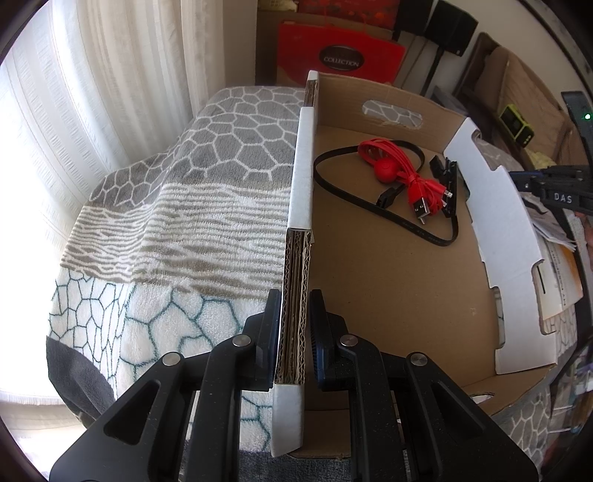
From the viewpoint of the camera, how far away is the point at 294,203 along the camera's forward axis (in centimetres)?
9.0

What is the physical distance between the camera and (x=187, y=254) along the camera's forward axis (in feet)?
0.469

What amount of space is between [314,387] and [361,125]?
23.4 centimetres

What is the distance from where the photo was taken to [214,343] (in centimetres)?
11.7

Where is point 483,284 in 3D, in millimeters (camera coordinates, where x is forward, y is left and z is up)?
(142, -160, -38)

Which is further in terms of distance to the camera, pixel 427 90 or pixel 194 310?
pixel 427 90

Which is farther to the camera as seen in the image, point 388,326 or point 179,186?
point 179,186

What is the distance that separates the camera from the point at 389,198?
0.522ft

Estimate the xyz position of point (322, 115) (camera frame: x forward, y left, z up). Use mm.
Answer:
(206, -28, 124)

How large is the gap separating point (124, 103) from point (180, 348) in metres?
0.325

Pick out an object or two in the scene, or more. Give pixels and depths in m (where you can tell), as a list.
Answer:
- black flat cable [371, 208]
- coiled red USB cable [404, 171]
- brown cardboard box [389, 282]: 0.139 m

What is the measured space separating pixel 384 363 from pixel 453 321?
99 millimetres

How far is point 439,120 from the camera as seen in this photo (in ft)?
0.607

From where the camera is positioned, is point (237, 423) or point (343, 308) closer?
point (237, 423)

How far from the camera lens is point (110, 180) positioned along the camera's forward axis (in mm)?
227

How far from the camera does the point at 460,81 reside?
0.684m

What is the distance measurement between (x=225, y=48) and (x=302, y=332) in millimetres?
357

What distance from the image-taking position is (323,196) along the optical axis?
166 millimetres
